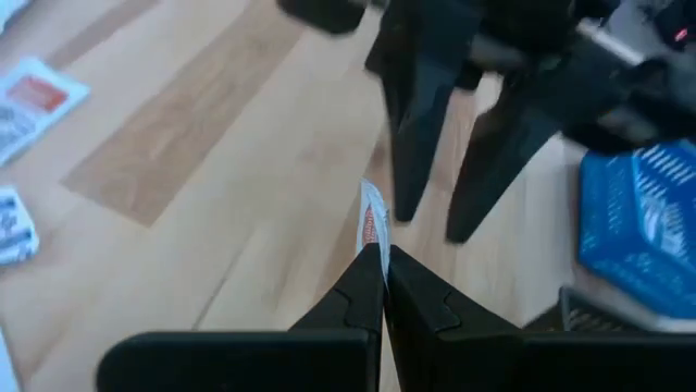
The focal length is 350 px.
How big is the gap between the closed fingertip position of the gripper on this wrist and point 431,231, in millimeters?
130

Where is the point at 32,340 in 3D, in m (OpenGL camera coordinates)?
(-0.121, -0.055, -0.134)

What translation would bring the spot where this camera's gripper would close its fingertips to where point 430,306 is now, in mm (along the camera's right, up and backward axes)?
(5, -2, 43)

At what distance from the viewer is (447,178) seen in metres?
0.262

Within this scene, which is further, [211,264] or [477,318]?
[211,264]

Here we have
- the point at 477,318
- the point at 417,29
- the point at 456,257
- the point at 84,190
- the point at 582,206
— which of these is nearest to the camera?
the point at 477,318

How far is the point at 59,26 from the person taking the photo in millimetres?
204

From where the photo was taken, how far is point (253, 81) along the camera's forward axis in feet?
0.782

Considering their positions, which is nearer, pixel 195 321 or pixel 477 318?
pixel 477 318

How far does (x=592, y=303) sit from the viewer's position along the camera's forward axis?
18.1 centimetres

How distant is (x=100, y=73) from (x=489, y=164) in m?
0.213

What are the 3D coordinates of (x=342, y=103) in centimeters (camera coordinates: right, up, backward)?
(-0.4, 6.7, -25.9)

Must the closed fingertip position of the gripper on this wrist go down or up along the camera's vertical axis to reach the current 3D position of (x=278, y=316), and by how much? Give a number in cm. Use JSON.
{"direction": "down", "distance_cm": 4.0}

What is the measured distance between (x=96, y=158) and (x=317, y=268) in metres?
0.125

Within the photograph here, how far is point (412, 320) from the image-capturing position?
0.071m

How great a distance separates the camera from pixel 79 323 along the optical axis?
0.465 feet

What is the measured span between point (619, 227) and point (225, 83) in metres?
0.282

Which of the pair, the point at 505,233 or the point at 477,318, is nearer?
the point at 477,318

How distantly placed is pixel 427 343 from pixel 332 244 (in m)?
0.140

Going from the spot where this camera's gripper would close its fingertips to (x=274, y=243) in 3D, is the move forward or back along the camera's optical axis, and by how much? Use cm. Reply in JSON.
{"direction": "forward", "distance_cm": 8.0}

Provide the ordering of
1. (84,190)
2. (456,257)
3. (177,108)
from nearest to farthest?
(84,190), (177,108), (456,257)

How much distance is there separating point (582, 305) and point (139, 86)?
0.891 ft

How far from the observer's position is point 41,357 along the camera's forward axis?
0.133 meters

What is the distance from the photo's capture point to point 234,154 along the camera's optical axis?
0.206 metres

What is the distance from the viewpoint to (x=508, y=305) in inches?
8.87

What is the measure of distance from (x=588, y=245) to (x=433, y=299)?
0.251m

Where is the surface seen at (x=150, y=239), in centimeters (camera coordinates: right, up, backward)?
(-9.4, -2.1, -16.7)
